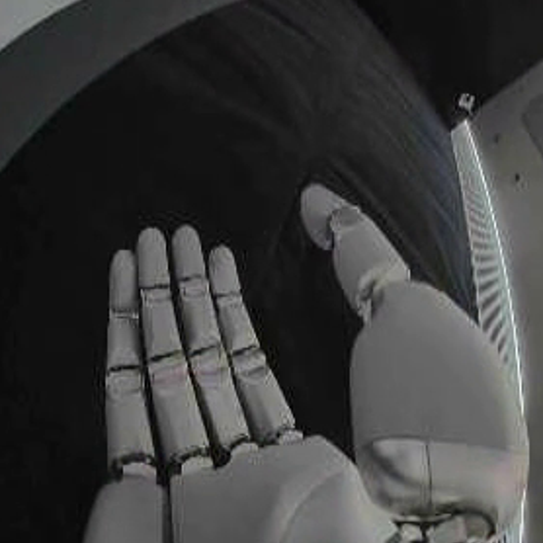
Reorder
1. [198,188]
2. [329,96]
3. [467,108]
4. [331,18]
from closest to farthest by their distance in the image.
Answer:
[198,188] → [329,96] → [331,18] → [467,108]

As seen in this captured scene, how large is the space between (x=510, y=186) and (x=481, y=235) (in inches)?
18.57

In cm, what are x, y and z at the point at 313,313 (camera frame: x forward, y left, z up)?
(66.0, -10.7, -8.5)

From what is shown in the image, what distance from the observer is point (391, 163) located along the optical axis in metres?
1.273

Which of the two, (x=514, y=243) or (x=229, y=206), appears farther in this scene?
(x=514, y=243)

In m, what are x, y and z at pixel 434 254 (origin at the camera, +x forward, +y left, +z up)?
(1.273, -0.897, 0.083)

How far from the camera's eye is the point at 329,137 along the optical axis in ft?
3.313

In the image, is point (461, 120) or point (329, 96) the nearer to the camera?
point (329, 96)

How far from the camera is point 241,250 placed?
25.37 inches

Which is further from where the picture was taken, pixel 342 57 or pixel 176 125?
pixel 342 57

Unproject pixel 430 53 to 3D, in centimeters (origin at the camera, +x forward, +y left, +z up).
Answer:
(214.7, -165.1, 193.3)

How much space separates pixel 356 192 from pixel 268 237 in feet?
1.626

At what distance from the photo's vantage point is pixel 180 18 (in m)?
0.321

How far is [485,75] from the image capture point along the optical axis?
6.305ft

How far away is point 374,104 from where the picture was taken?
1376 millimetres

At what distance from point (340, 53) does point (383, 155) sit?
0.605m

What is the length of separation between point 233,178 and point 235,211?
0.083 metres

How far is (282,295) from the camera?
0.673 metres

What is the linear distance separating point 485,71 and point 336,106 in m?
2.356

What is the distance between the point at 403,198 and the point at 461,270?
0.699 meters

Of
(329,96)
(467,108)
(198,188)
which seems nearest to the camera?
(198,188)

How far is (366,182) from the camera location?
1.072 metres

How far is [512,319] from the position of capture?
1208 millimetres
